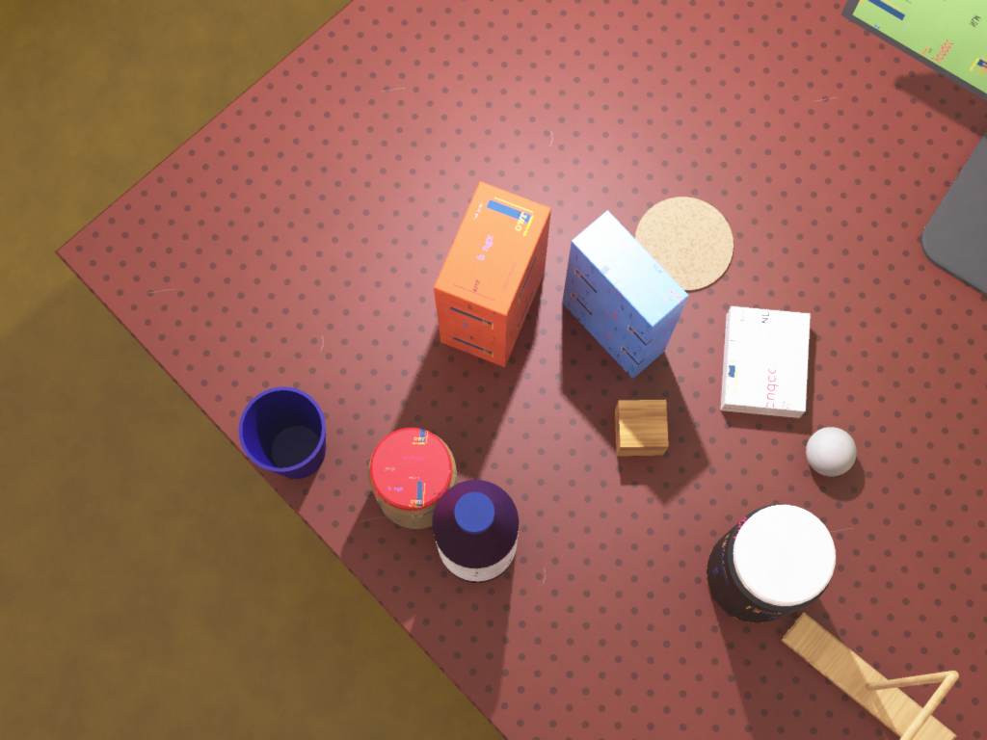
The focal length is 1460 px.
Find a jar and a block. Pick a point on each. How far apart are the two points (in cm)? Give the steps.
Jar: at (411, 476), depth ≈ 118.0 cm
Block: at (641, 428), depth ≈ 125.5 cm
Offset across the image ≈ 19.7 cm
Depth offset = 125.5 − 118.0 = 7.5 cm
Straight-line distance = √(offset across the image² + depth offset²) = √(19.7² + 7.5²) = 21.1 cm
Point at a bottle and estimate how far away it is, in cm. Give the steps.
Pixel: (476, 530)
Edge pixels: (433, 531), (518, 531)
Size in the image = 518 − 433 = 85 px
Physical size ≈ 6.6 cm
Depth = focal length × physical size ÷ size in the image = 1460 × 6.6 ÷ 85 = 113.4 cm
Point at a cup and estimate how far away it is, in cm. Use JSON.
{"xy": [284, 432], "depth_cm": 129.3}
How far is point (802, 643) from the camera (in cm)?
123.9
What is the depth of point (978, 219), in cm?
133.4
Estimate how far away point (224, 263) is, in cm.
133.5
